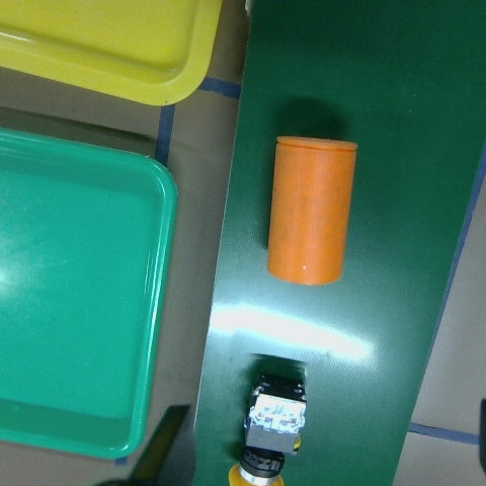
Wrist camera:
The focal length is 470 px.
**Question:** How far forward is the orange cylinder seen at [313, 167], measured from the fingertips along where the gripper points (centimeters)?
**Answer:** 9.6 cm more.

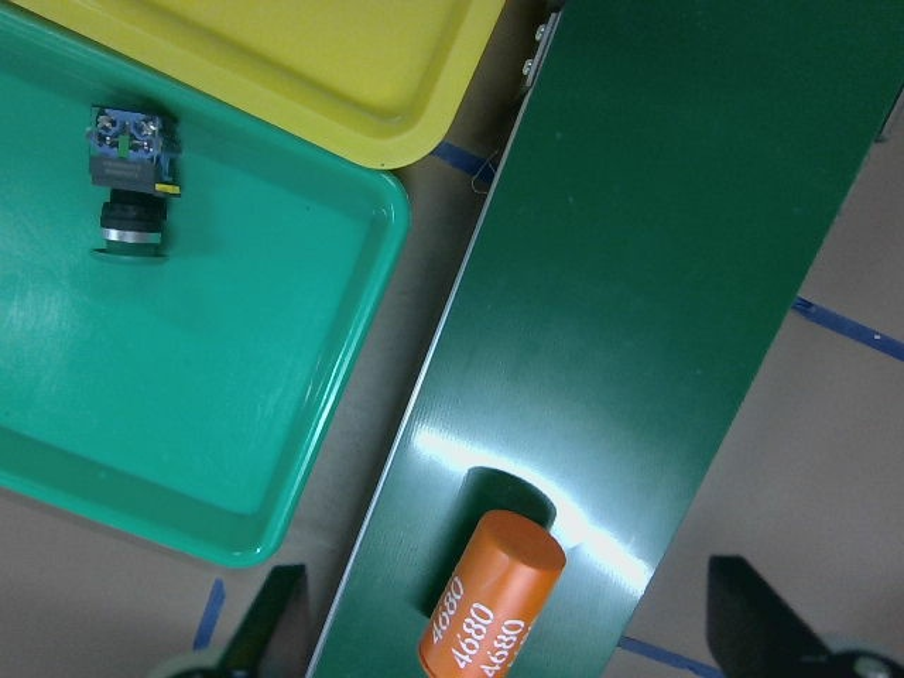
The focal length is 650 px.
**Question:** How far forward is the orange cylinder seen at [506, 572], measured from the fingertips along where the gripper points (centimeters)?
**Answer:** 13.4 cm more.

